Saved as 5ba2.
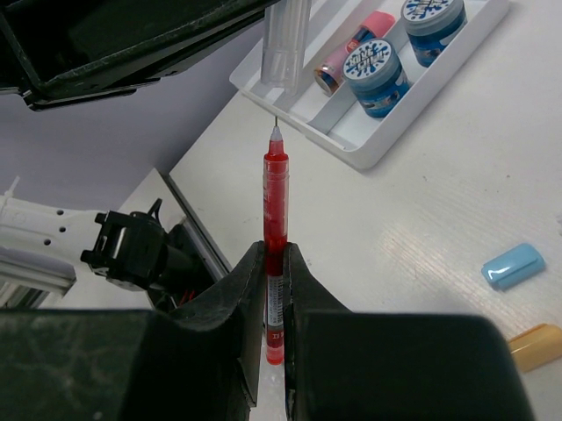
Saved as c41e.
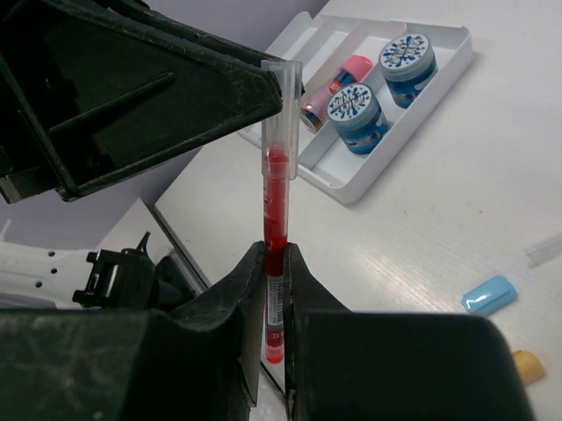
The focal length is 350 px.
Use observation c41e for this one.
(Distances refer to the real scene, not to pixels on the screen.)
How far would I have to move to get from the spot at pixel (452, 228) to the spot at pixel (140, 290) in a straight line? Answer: 14.3 inches
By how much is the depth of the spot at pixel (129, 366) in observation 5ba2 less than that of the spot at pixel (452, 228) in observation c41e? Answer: 13.1 inches
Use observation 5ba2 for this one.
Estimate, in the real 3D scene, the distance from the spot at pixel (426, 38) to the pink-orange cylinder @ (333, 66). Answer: 4.8 inches
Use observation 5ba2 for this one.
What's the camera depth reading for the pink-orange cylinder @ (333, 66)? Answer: 18.4 inches
